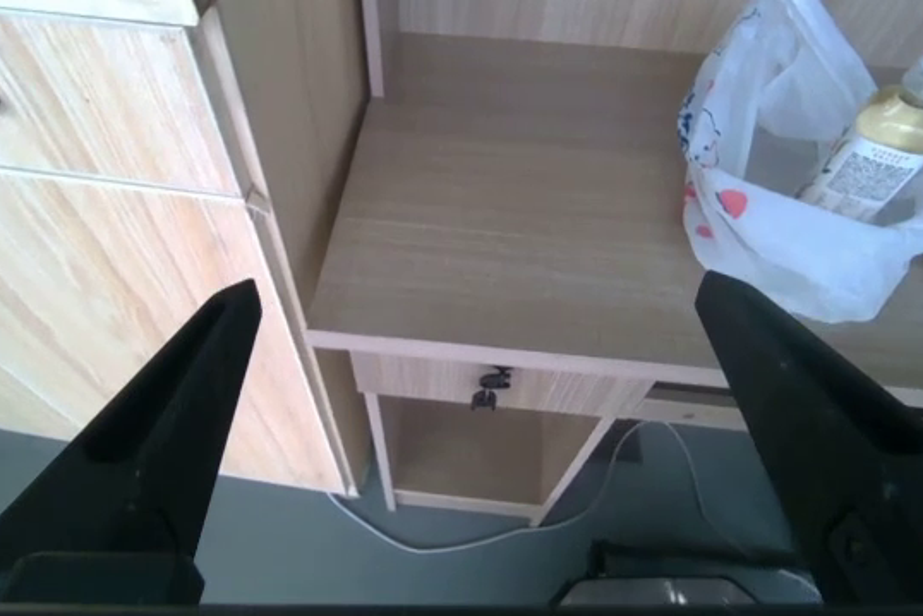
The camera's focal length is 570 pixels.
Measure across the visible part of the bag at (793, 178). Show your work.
True span ≈ 26.9 cm
Opposite edges: (707, 59), (883, 302)
Span in pixels = √((883 − 707)² + (302 − 59)²) = 300 px
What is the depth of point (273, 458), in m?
0.91
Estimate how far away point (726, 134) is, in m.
0.52
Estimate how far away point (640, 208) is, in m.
0.56
